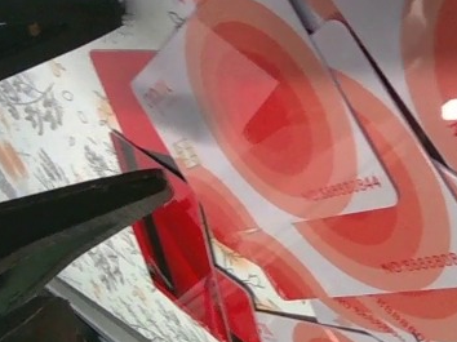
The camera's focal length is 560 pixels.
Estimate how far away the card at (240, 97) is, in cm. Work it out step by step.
Actual span ~ 5.5 cm
Edge pixels: (192, 14), (309, 218)
Span in the image = sqrt((309 - 192)**2 + (218 - 14)**2) = 235 px
Depth = focal length * actual span / span in the image = 560 * 5.5 / 235 = 13.1 cm
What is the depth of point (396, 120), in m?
0.097
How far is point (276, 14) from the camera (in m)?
0.107
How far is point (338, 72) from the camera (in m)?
0.102
